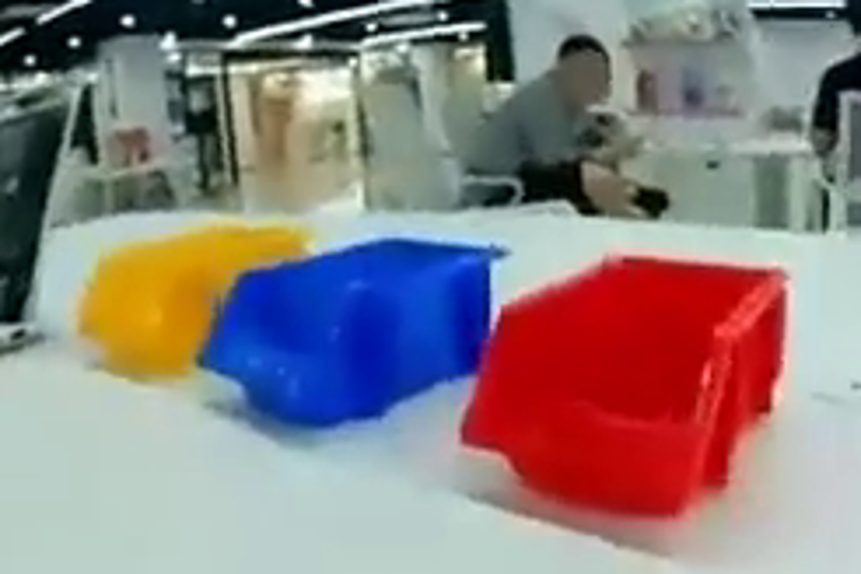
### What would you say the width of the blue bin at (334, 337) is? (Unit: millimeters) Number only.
180

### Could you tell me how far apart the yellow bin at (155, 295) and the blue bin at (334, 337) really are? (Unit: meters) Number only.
0.190

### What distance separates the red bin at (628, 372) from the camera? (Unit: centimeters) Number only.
39.0

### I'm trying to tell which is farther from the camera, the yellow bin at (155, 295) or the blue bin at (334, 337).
yellow bin

